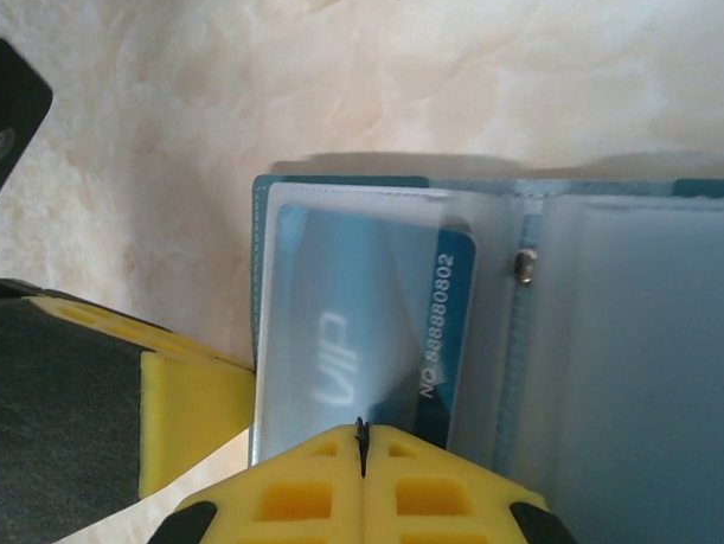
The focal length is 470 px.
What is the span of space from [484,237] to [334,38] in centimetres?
6.9

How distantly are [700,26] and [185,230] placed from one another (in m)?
0.155

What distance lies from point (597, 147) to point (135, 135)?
0.607 ft

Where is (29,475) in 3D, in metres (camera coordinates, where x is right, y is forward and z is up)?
(-0.074, 0.102, -0.045)

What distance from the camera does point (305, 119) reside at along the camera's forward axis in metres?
0.125

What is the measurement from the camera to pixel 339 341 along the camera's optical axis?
10.0 centimetres

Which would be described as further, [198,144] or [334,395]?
[198,144]

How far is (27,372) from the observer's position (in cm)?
10.1

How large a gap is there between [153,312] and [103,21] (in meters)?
0.140

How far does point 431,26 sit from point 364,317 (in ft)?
0.205

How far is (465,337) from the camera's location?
0.272ft

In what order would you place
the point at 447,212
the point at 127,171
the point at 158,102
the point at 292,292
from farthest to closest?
the point at 127,171 → the point at 158,102 → the point at 292,292 → the point at 447,212

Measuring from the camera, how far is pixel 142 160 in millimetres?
193

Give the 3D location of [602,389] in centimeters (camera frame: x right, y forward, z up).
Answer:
(3.6, 6.9, -1.8)

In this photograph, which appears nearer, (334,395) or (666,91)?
(666,91)

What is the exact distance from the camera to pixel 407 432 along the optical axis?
90mm

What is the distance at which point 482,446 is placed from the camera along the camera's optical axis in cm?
8.4

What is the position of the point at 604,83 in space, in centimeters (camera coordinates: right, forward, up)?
(4.0, 7.6, 3.1)

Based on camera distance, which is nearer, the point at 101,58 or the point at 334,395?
the point at 334,395

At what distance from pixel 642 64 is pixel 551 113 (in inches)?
0.59

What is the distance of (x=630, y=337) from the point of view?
0.066m

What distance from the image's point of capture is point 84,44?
23.3 cm

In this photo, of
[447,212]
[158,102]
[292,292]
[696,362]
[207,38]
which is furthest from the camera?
[158,102]
